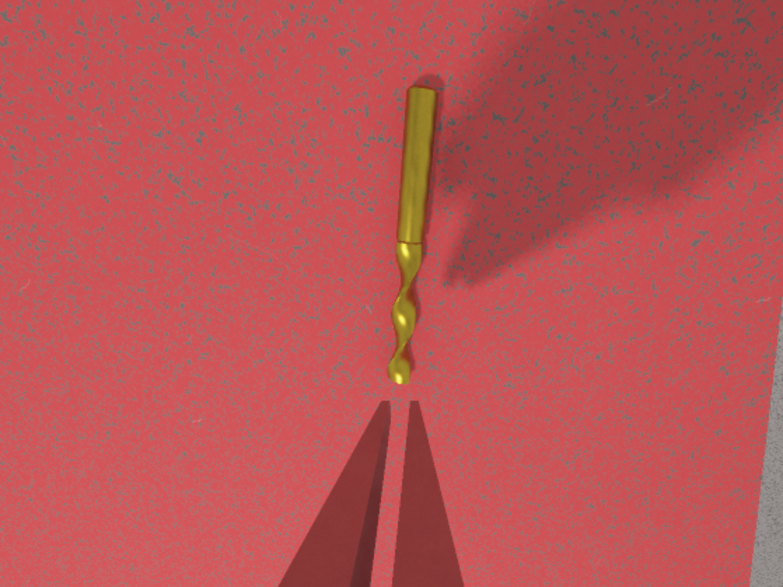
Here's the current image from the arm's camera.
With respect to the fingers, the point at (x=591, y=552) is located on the right.
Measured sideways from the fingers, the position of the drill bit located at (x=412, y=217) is 3 millimeters to the right.
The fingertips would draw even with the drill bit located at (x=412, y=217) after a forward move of 52 millimeters.
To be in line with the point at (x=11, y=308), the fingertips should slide 209 millimeters to the left.
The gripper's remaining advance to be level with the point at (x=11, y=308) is 73 millimeters.
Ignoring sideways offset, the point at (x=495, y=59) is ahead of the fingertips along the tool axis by 64 millimeters.
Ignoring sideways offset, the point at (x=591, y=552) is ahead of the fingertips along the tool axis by 56 millimeters.
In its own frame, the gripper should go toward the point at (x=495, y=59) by 35 millimeters to the right and 114 millimeters up.
